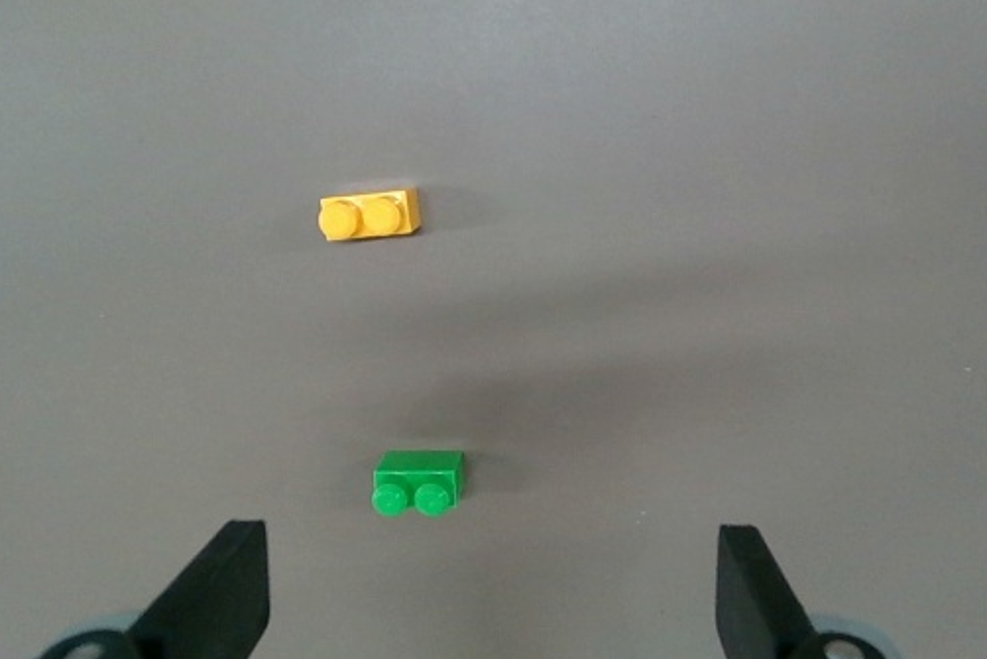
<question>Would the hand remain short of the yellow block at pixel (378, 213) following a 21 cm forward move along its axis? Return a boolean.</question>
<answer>True</answer>
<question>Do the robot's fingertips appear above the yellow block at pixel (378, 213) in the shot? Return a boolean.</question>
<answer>False</answer>
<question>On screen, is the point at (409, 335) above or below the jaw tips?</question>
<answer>Above</answer>
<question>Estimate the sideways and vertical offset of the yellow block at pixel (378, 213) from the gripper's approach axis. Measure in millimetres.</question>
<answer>107 mm left and 57 mm up</answer>
